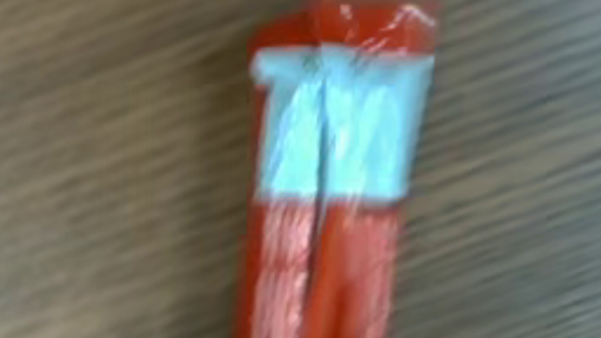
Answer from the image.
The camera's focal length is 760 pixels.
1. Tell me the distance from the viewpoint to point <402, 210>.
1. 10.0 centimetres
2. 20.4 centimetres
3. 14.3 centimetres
3. 14.3 centimetres
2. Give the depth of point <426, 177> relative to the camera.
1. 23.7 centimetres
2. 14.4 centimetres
2. 14.4 centimetres
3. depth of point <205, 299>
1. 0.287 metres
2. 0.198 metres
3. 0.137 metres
3. 0.137 metres
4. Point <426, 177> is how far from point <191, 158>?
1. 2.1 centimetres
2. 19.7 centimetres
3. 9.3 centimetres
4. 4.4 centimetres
4. 4.4 centimetres
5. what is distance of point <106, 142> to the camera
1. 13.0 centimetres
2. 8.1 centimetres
1. 13.0 centimetres
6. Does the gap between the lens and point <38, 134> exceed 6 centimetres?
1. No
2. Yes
2. Yes
